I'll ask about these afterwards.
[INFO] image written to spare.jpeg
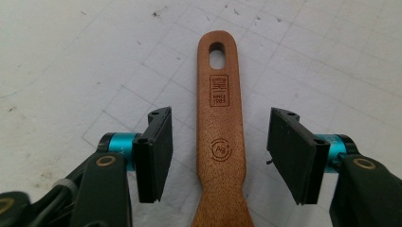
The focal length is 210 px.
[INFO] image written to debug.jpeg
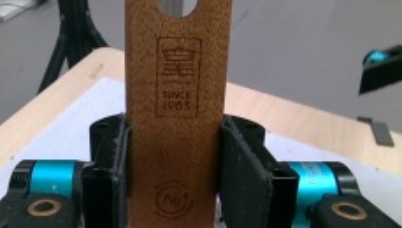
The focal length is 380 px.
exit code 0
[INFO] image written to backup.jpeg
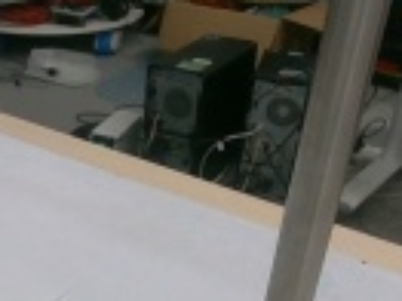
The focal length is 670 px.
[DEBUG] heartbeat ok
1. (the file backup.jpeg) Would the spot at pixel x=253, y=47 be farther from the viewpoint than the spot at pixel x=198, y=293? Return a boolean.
True
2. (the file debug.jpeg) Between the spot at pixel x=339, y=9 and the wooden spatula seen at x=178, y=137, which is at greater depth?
The spot at pixel x=339, y=9
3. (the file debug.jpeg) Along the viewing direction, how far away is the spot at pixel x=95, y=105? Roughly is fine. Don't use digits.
Fifty-one centimetres
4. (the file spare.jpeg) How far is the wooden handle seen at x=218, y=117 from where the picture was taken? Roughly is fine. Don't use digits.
Eleven centimetres
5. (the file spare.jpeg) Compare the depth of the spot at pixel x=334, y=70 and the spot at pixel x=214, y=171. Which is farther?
The spot at pixel x=334, y=70
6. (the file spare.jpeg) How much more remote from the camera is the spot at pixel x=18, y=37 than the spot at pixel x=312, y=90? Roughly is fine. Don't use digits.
Three centimetres
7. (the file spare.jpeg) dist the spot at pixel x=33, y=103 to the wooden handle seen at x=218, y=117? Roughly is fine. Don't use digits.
Twelve centimetres
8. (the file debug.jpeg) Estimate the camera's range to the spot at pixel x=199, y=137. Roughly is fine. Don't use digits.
Nine centimetres
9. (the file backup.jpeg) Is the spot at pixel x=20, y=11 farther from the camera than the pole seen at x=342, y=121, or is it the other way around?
The spot at pixel x=20, y=11
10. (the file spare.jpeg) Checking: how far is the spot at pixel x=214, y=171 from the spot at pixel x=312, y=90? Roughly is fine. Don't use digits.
Eight centimetres
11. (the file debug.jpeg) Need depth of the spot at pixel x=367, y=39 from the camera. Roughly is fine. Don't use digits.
Two hundred ten centimetres
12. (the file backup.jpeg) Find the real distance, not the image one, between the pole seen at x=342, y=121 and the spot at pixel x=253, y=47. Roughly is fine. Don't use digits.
One hundred seventy-nine centimetres
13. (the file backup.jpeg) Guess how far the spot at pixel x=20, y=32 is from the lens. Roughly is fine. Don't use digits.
Two hundred eighty-five centimetres
